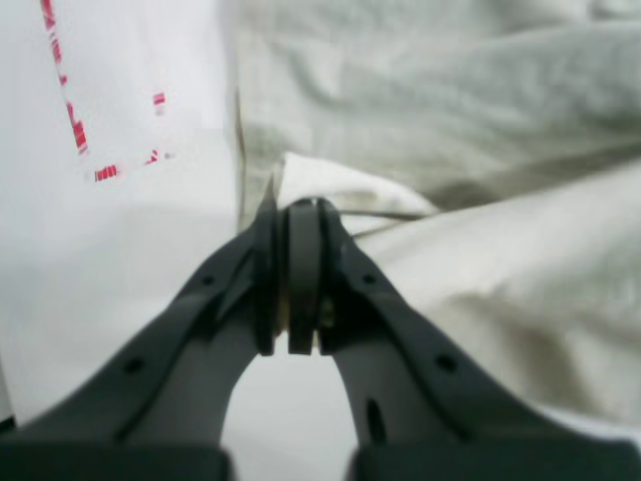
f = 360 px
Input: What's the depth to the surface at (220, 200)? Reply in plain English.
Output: I'd estimate 251 mm.
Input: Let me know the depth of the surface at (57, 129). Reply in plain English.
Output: Roughly 285 mm from the viewpoint.
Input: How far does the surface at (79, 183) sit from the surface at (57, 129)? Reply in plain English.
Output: 52 mm or so.
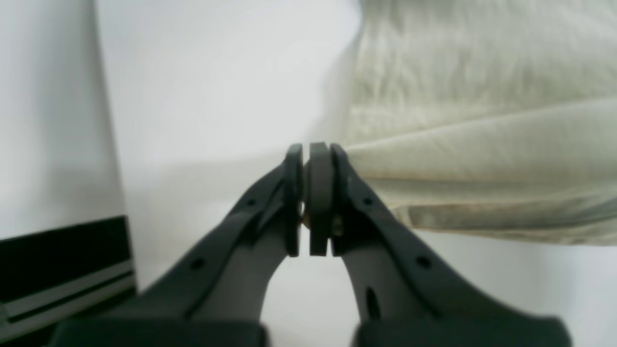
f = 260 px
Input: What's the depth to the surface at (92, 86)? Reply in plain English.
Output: I'd estimate 381 mm.
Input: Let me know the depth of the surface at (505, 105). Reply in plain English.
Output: Roughly 171 mm from the viewpoint.
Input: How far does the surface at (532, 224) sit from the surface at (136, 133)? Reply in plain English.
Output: 361 mm or so.
